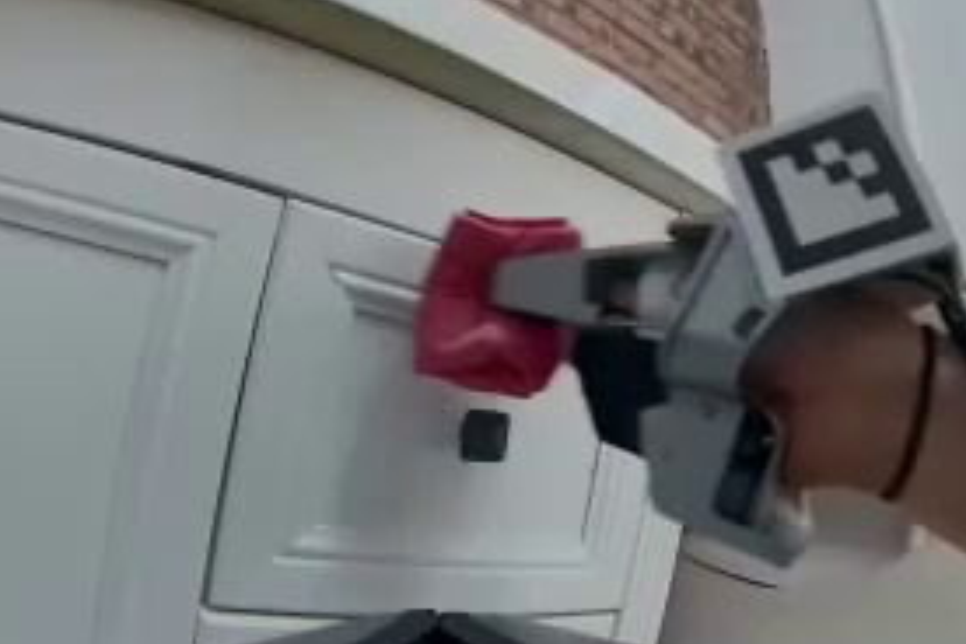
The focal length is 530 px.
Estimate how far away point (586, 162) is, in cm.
35.9
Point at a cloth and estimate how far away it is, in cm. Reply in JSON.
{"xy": [481, 316], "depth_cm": 26.0}
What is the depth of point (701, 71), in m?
1.110
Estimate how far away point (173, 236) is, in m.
0.251
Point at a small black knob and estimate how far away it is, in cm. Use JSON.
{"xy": [484, 442], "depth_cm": 30.5}
